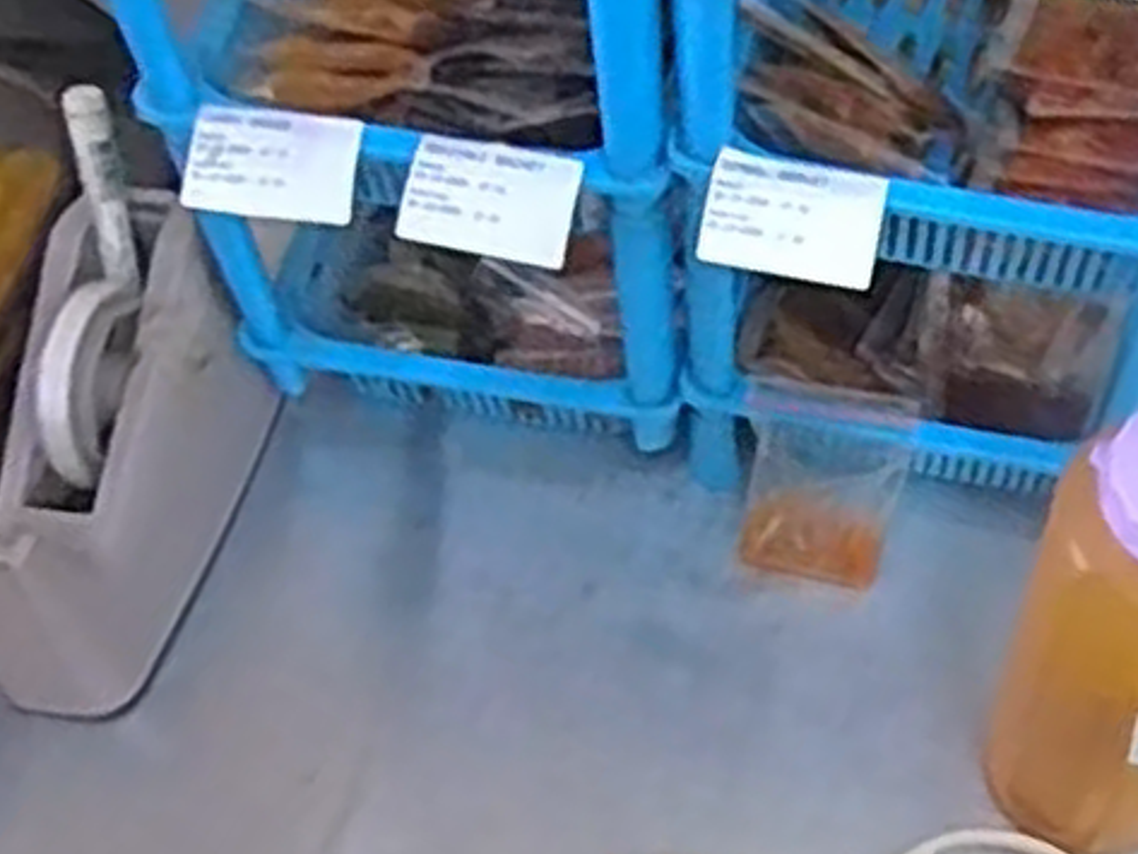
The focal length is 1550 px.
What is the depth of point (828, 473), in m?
0.657
